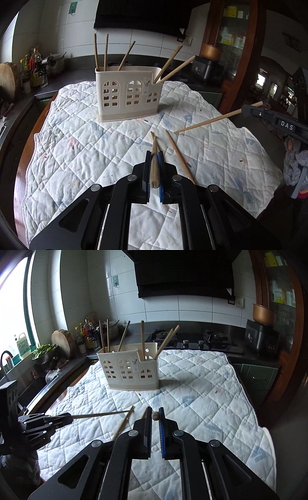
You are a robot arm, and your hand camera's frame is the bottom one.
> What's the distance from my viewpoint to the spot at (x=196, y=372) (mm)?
457
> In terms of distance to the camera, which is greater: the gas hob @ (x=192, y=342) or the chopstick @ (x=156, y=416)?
gas hob
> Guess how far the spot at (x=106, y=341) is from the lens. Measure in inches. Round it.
43
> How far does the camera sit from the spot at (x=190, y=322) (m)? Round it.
1.00
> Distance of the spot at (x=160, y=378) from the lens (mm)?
454
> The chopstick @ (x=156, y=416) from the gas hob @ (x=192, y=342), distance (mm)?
839
